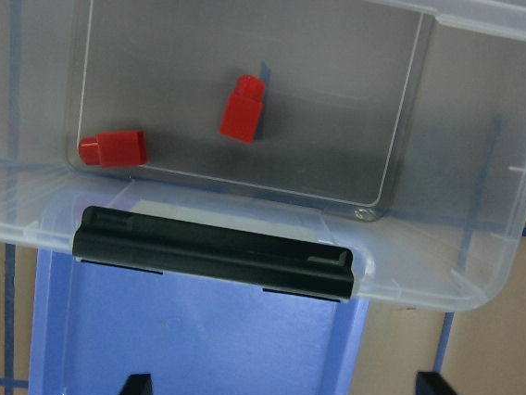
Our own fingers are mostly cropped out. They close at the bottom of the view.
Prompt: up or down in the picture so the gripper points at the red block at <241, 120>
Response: Up.

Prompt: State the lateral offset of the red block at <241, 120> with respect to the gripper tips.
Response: 23 mm left.

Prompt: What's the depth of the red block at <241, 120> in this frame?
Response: 385 mm.

